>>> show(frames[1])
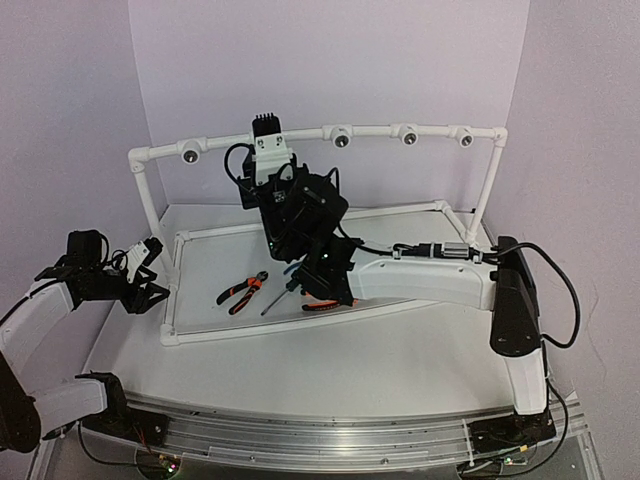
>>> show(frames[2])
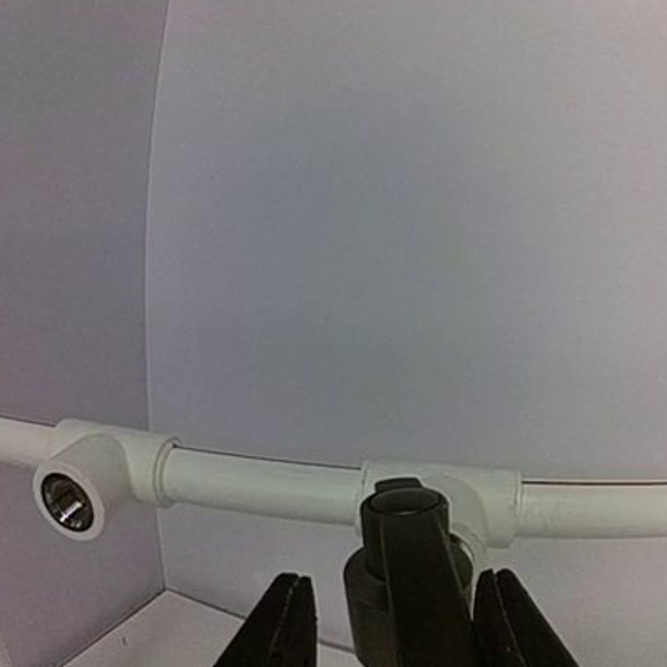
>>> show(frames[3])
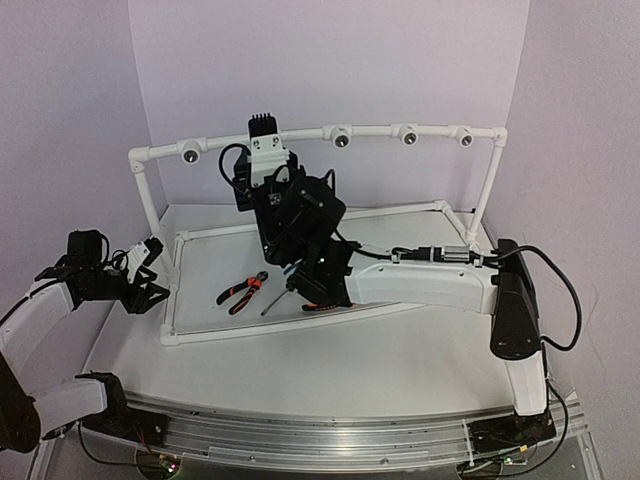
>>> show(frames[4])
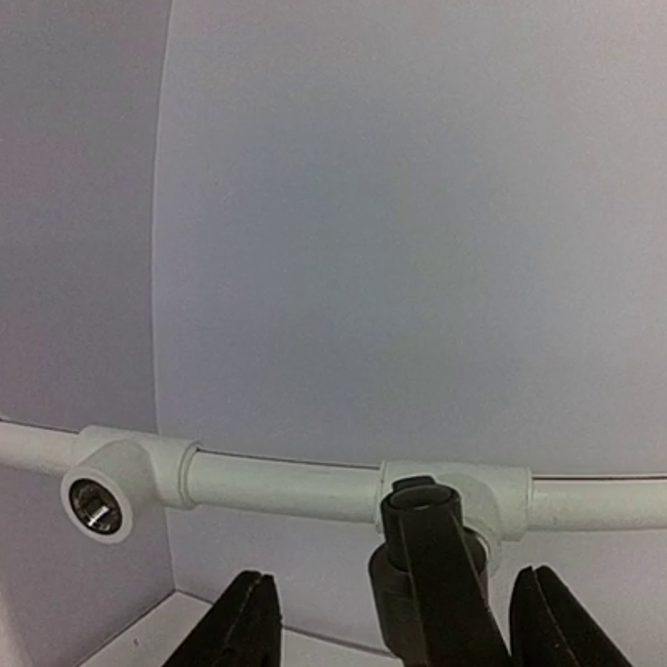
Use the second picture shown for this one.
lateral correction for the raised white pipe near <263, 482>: left: 54 millimetres
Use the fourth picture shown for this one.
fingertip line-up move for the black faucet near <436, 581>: right: 8 millimetres, then up: 0 millimetres
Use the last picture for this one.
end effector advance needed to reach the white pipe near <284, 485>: 115 millimetres
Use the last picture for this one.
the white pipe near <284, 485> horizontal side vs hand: left
